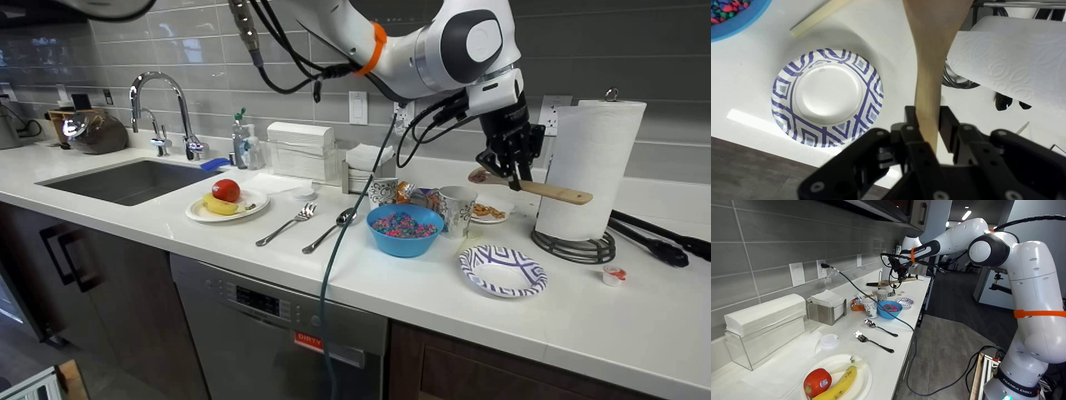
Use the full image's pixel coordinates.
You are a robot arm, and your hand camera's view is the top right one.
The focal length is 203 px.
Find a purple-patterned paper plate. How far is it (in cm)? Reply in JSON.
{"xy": [827, 133], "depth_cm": 31.6}
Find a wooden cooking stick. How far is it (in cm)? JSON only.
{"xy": [930, 63], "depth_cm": 16.0}
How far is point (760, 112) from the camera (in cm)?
28.3
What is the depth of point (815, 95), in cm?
30.2
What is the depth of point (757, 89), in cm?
26.8
